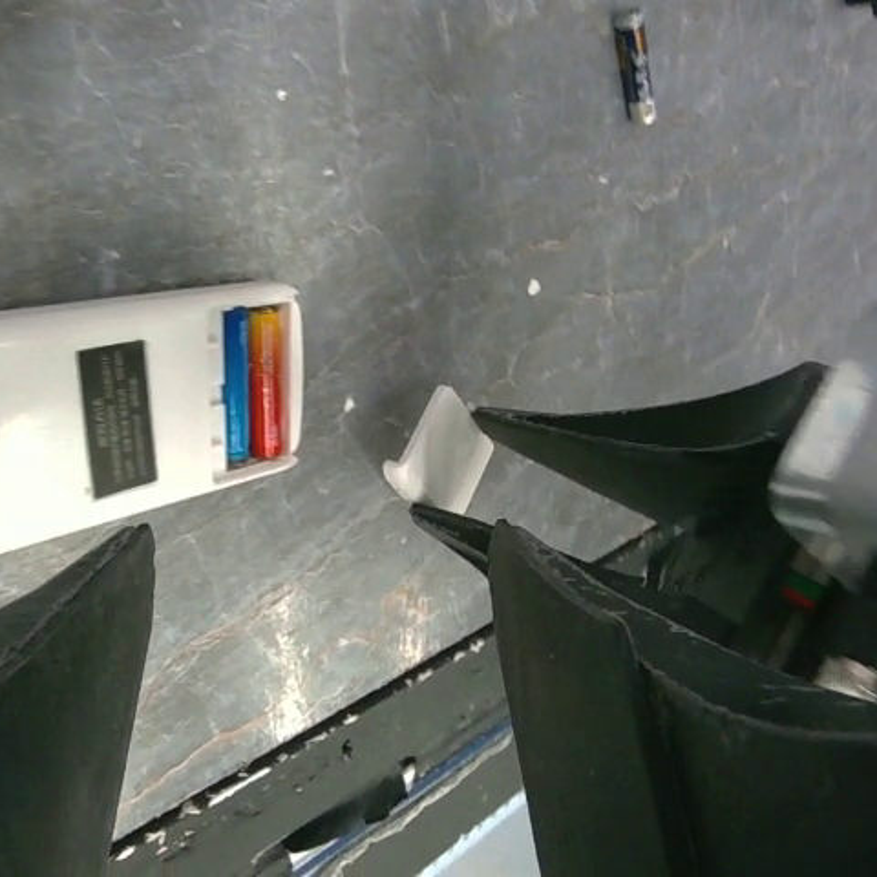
Relative to the end effector, the dark battery located at (631, 41) falls on the right.
Along where the gripper points, the separation between its tips and the dark battery located at (631, 41) is 8.7 inches.
